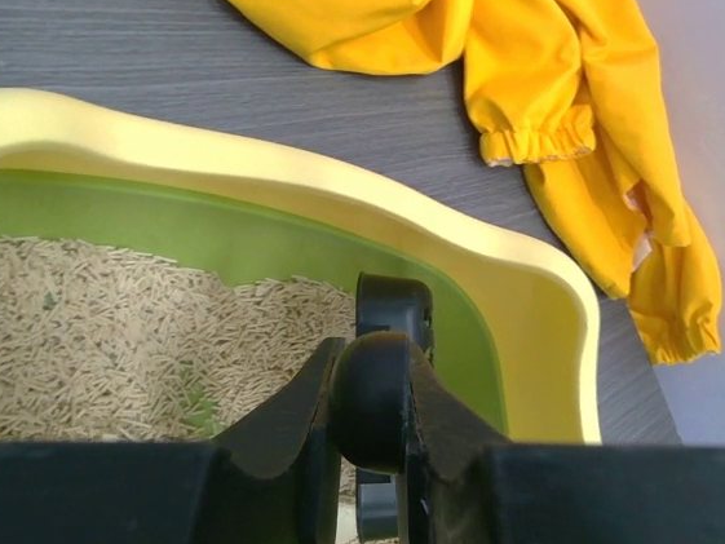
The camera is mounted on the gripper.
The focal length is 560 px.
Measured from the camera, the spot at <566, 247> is 45.4 centimetres away.
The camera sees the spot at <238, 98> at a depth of 33.6 centimetres.
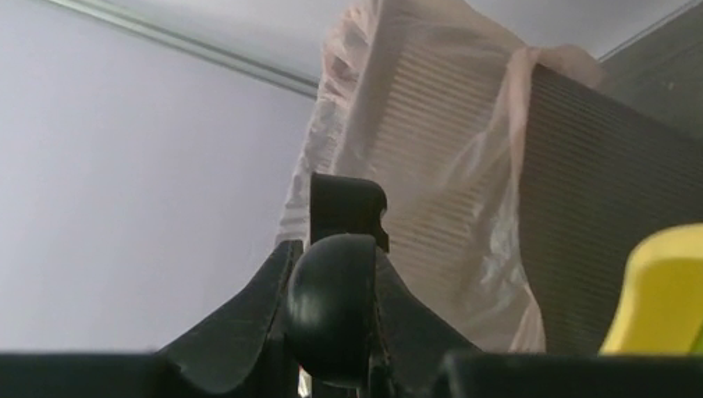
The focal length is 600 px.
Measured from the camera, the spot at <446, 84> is 37.8 centimetres away.
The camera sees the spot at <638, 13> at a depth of 63.5 centimetres.
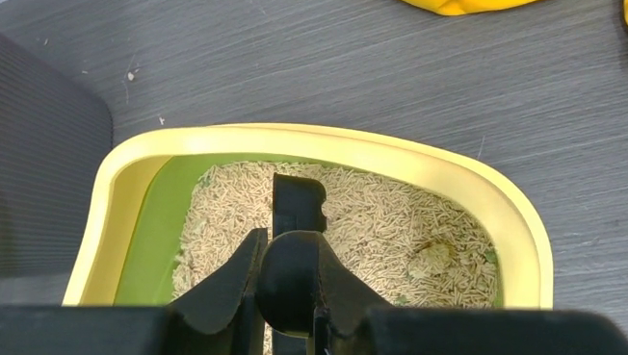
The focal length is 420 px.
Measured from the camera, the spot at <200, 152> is 22.1 centimetres away.
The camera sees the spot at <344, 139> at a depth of 20.6 centimetres.
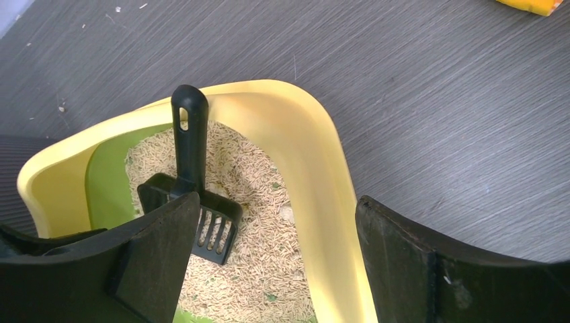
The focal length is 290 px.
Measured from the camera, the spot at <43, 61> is 42.0 centimetres away.
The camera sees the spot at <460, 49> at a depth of 27.6 centimetres.
